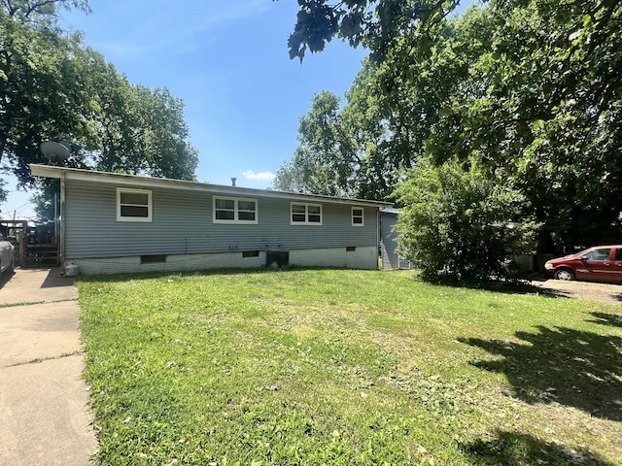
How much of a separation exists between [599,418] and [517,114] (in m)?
4.01

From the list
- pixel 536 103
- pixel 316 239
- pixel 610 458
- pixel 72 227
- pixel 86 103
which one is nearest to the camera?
pixel 610 458

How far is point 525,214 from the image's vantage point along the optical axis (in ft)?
60.4

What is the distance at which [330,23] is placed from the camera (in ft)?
8.29

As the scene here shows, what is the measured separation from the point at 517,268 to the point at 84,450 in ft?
39.6

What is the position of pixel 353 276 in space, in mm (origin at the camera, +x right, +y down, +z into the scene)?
(1493, 1528, 10711)

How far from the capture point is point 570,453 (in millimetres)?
2287

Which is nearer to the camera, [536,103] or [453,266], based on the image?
[536,103]

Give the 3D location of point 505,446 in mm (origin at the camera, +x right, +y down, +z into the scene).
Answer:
(1483, 1624, 2309)

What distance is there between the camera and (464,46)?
2086 centimetres

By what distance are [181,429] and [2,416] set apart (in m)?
1.39

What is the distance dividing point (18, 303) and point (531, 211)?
2273 cm

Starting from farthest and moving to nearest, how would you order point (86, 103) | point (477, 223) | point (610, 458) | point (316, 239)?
point (86, 103) > point (316, 239) > point (477, 223) > point (610, 458)

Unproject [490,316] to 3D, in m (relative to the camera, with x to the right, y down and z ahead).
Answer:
(3.57, 1.67, 6.04)

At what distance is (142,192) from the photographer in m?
9.73

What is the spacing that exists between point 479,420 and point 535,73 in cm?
513

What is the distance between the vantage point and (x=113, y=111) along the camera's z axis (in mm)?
24016

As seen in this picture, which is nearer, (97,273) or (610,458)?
(610,458)

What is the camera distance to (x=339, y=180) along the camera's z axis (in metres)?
31.5

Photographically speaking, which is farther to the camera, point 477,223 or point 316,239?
point 316,239

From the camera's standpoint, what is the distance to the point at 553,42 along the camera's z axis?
4875 millimetres

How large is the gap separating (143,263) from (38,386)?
7702 mm

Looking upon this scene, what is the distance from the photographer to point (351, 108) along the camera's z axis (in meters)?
29.5
